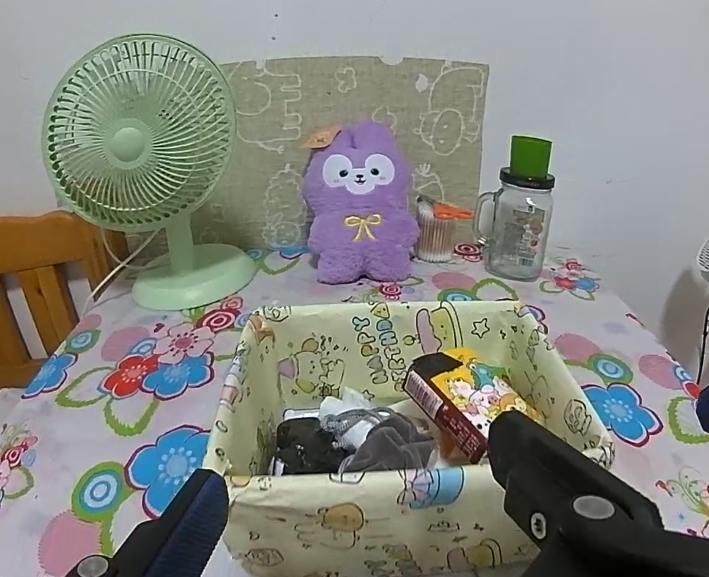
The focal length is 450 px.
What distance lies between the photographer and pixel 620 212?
67.7 centimetres

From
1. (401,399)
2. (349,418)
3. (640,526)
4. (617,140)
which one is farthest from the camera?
(617,140)

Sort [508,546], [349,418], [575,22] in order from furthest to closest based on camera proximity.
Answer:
1. [575,22]
2. [349,418]
3. [508,546]

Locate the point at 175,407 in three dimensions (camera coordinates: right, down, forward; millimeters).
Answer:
(-158, 98, 361)

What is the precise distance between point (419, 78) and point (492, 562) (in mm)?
592

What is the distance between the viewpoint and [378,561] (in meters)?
0.200

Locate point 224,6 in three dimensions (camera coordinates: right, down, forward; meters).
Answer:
(-0.188, -0.401, 0.527)

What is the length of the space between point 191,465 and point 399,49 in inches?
22.35

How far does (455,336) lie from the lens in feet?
1.022

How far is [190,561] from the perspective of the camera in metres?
0.081

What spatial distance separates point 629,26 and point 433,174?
1.395 ft

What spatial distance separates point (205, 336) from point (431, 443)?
1.014 feet

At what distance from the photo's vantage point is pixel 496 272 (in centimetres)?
57.9

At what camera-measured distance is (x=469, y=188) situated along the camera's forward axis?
26.07 inches

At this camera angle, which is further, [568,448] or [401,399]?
[401,399]

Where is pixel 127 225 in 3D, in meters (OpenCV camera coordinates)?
(-0.253, -0.076, 0.455)

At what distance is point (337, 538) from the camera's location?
0.188m

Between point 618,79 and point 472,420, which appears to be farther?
point 618,79

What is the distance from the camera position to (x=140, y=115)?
38.3 cm

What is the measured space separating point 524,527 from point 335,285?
495mm

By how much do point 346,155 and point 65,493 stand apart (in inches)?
19.26

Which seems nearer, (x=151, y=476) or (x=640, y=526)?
(x=640, y=526)

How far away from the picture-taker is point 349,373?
319 millimetres
